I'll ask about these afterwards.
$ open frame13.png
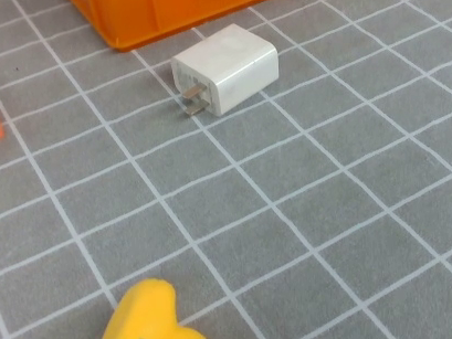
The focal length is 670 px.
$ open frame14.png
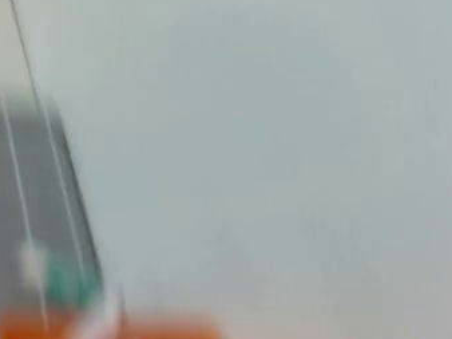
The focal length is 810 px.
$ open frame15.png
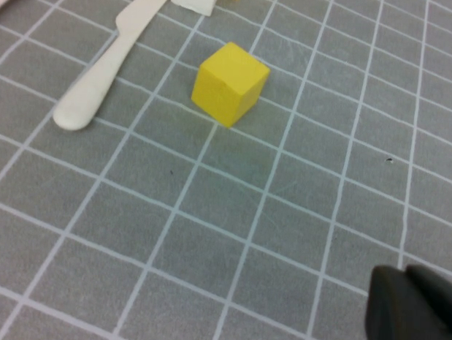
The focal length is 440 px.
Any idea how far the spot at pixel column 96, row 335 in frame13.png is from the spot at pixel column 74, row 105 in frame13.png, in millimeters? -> 186 millimetres
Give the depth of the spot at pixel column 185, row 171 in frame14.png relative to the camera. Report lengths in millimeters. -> 578 millimetres
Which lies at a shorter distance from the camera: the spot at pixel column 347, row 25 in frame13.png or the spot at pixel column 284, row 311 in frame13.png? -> the spot at pixel column 284, row 311 in frame13.png
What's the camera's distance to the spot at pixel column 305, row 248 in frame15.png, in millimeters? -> 275 millimetres
